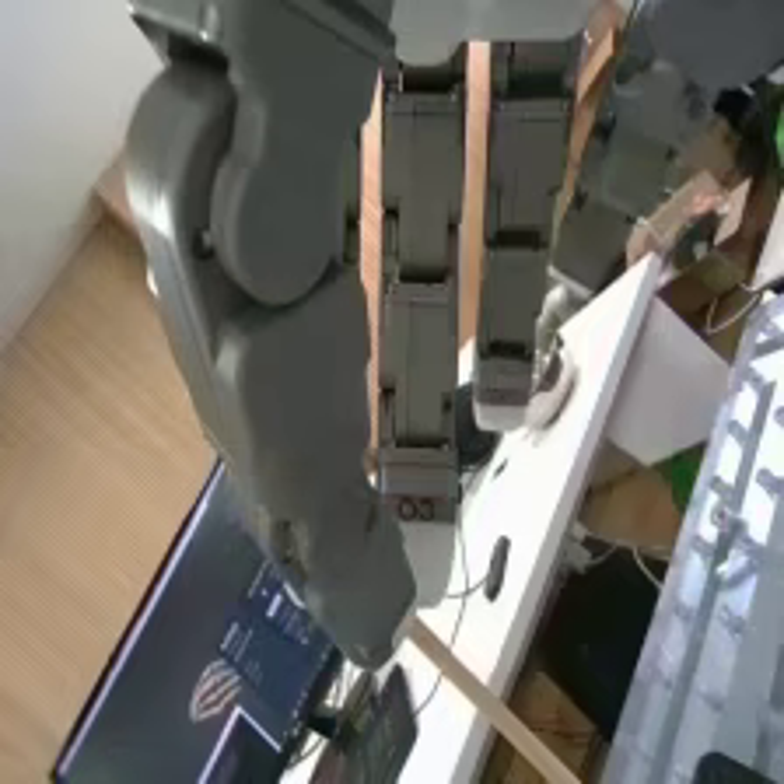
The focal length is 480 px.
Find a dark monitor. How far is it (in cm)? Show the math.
Position in the image: (201, 649)
Edges: (129, 621), (307, 718)
Size in the image = sqrt((307 - 129)^2 + (718 - 621)^2) = 203 px
Actual size ≈ 33.3 cm
Distance = focal length * actual size / size in the image = 480 * 33.3 / 203 = 78.7 cm
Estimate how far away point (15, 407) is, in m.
2.407
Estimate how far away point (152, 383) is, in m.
2.545
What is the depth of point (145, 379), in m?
2.541
